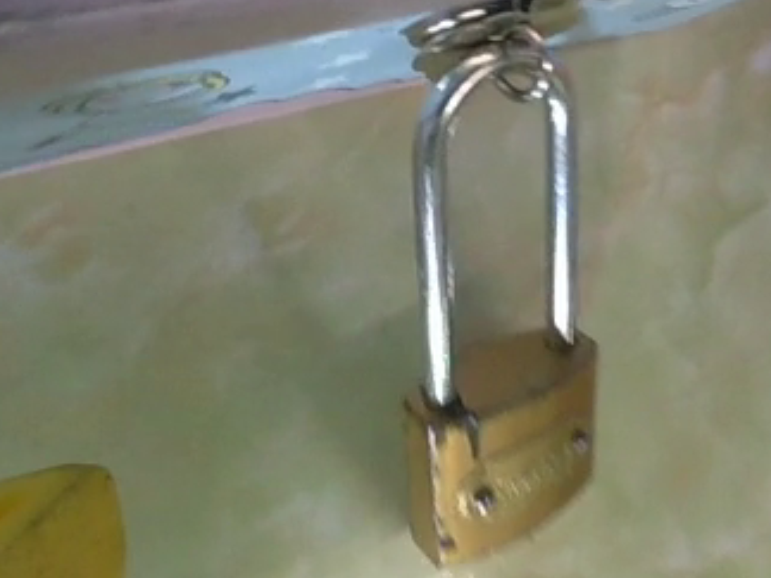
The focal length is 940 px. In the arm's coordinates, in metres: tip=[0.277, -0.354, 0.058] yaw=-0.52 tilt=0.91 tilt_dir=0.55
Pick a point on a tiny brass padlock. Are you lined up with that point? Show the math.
Tiny brass padlock: pixel (500, 415)
Spot straight below the gripper: (289, 440)
Error right in the picture ≈ 0.021 m
Error up in the picture ≈ 0.004 m
Picture right, in the arm's axes = (cos(yaw), sin(yaw)) = (cos(-0.52), sin(-0.52)) = (0.868, -0.497)
Picture up, in the arm's axes = (-sin(yaw), cos(yaw)) = (0.497, 0.868)
Move = error right × picture right + error up × picture up = 0.021 × (0.868, -0.497) + 0.004 × (0.497, 0.868) = (0.020, -0.007) m
Goal = tip + move = (0.277, -0.354) + (0.020, -0.007) = (0.297, -0.361) m
Length of the move = √(0.020² + (-0.007)²) = 0.021 m
Lined up (within 0.02 m)? 0.021 ≥ 0.02, so no
